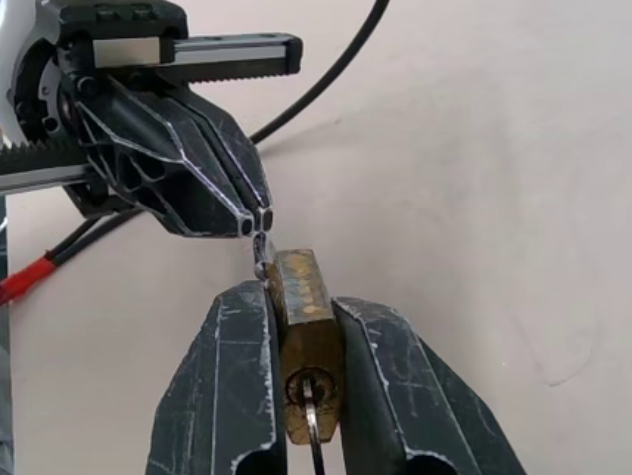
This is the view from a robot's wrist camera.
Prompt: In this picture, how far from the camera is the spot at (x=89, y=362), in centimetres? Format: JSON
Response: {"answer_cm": 26.4}

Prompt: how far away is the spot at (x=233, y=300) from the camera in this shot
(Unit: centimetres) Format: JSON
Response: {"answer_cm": 9.1}

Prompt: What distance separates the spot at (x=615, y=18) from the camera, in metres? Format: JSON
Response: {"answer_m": 0.283}

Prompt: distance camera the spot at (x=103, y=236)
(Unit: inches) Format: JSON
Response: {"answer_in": 12.9}

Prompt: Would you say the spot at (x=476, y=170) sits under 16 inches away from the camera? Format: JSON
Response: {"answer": true}

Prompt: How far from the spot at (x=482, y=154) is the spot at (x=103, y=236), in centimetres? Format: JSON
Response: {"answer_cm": 20.9}

